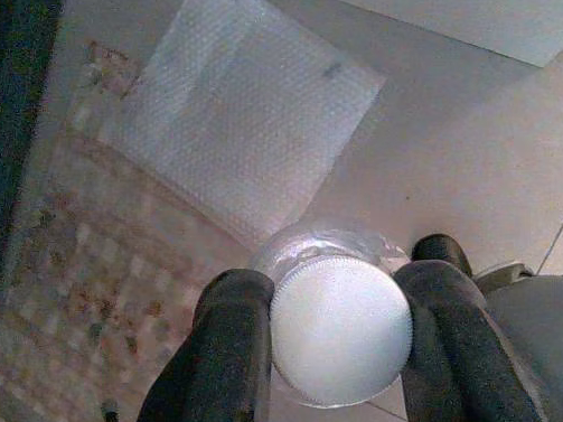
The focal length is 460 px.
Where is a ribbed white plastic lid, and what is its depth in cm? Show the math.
Location: (341, 325)
Opposite edges: (341, 256), (341, 404)
Span in the image = 404 - 256 = 148 px
True span ~ 3.0 cm
Depth = focal length * true span / span in the image = 460 * 3.0 / 148 = 9.3 cm
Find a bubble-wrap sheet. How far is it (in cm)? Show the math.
Location: (243, 110)
Opposite edges: (152, 56), (329, 171)
Span in the image = sqrt((329 - 152)**2 + (171 - 56)**2) = 211 px
True span ~ 30.0 cm
Depth = focal length * true span / span in the image = 460 * 30.0 / 211 = 65.4 cm
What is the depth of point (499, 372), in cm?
6.3
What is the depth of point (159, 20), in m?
0.63
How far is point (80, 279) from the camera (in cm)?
76.0
